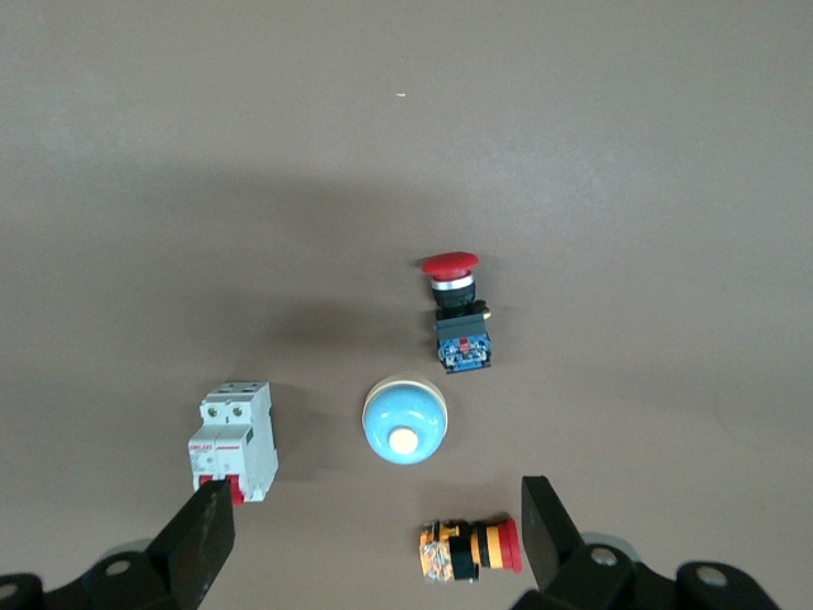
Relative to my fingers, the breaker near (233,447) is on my left.
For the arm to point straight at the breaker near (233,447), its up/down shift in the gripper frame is 0.048 meters down.
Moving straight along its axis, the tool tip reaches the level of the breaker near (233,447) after 0.148 meters.
